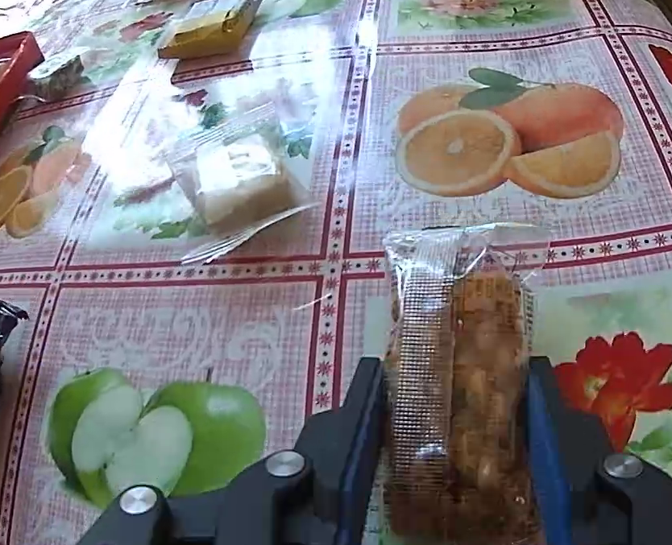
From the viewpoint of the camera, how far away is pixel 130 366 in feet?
0.513

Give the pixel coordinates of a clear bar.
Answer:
(464, 387)

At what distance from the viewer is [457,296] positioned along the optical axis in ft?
0.386

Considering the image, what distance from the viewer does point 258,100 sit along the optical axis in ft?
0.709

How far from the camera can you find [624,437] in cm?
10.8

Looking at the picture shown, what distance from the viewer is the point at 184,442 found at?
13.8 cm

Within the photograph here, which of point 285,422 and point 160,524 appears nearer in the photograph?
point 160,524

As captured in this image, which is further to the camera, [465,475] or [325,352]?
[325,352]

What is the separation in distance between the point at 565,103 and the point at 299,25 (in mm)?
150

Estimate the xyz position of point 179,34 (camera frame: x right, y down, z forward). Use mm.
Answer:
(-94, -129, 245)

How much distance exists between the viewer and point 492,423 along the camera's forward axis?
0.105m

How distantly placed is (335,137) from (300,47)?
7.6 centimetres

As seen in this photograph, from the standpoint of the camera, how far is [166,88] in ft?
0.789

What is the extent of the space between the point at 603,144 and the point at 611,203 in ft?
0.093

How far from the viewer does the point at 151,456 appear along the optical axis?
138 mm

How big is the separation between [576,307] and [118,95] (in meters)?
0.253

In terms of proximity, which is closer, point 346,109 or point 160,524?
point 160,524

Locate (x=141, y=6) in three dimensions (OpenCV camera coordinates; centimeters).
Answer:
(-15.9, -19.4, 31.8)
